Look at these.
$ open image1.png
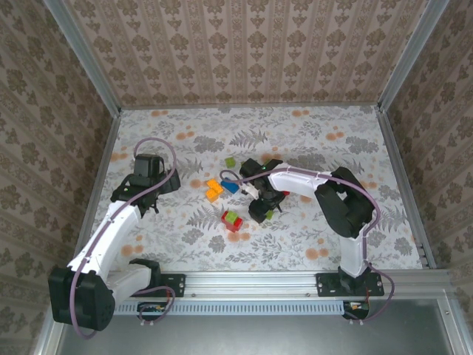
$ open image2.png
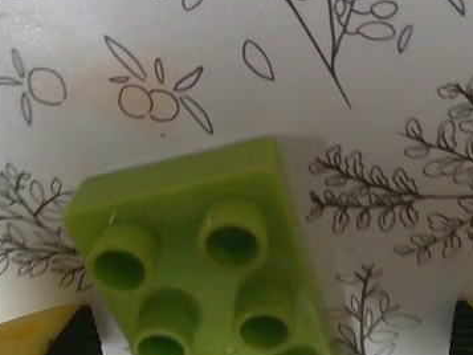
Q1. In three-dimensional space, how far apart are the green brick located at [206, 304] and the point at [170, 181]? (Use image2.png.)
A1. 0.8 inches.

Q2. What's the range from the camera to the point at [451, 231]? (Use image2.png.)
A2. 3.3 inches.

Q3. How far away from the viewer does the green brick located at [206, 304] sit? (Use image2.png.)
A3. 3.2 inches.

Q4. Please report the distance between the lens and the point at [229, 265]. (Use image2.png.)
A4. 2.9 inches.

